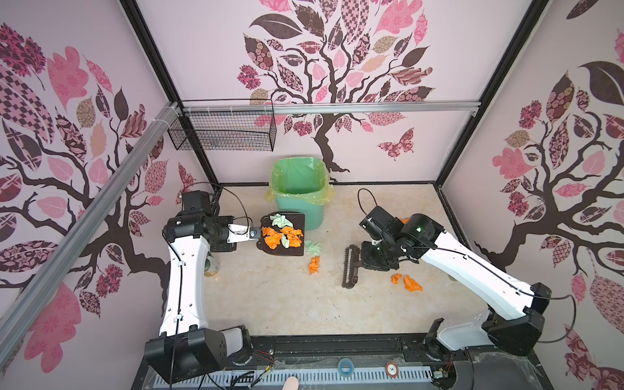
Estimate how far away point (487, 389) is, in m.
1.095
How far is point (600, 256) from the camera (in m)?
0.572
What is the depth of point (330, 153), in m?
1.152
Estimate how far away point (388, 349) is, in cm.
77.5
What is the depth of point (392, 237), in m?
0.517
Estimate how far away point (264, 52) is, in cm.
80.1
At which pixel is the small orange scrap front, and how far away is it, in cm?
(395, 279), 89.8 cm
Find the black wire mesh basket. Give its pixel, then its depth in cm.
(256, 132), 83.9 cm
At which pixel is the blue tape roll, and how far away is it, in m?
(345, 366), 0.727 m
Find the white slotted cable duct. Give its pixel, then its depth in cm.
(258, 377), 70.8 cm
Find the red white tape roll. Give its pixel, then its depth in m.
(392, 369), 0.723 m
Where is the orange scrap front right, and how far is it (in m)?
(410, 283), 0.877 m
